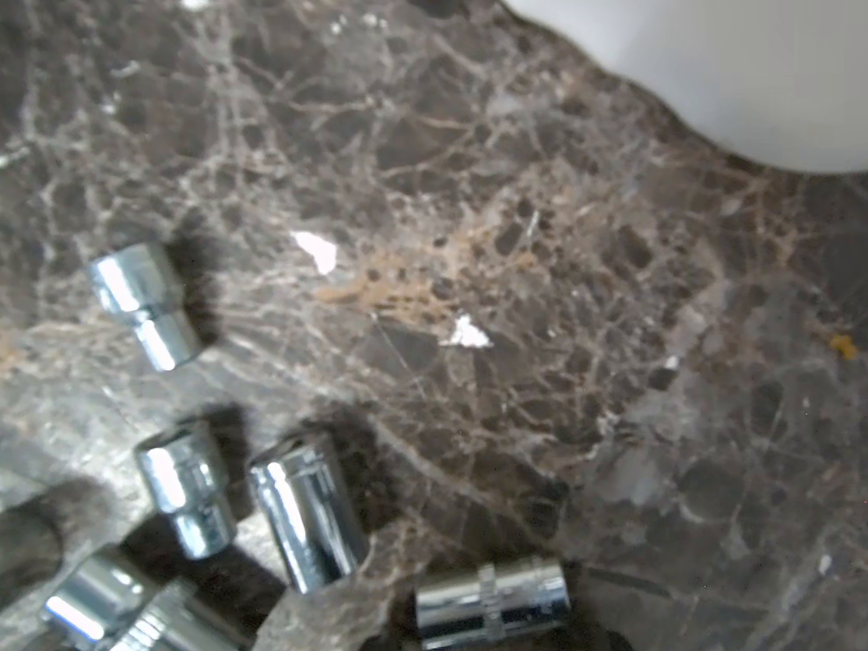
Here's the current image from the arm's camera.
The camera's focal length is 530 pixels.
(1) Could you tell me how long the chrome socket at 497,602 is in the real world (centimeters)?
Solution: around 2.7 centimeters
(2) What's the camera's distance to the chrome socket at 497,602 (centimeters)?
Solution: Around 9.2 centimeters.
